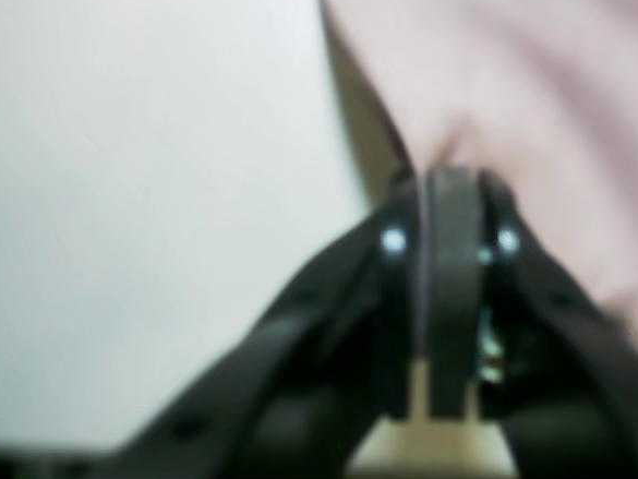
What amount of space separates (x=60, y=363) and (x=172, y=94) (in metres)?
0.079

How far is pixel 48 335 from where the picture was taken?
17.6cm

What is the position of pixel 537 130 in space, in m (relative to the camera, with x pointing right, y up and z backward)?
(0.055, 0.028, -0.143)

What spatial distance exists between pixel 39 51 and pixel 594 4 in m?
0.146

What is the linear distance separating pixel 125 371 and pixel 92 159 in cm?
5.7

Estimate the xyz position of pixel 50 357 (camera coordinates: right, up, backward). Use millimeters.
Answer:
(-70, -32, -176)

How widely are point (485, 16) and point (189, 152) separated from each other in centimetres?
8.5

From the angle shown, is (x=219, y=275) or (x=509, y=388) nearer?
(x=509, y=388)

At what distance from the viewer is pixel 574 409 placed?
0.070 metres

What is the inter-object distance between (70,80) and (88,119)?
1.1cm

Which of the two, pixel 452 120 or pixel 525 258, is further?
pixel 452 120

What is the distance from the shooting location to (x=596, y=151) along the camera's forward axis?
0.141 m

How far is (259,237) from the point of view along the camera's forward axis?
16.4cm

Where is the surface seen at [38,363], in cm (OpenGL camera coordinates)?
(-7.4, -3.4, -17.7)

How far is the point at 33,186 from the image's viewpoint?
0.175 metres

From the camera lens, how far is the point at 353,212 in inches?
6.24

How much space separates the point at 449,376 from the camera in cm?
9.8

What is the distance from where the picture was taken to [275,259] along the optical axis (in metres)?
0.163

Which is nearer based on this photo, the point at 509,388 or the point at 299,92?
the point at 509,388

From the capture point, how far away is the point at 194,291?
0.168m

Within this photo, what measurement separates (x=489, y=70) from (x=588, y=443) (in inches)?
4.10
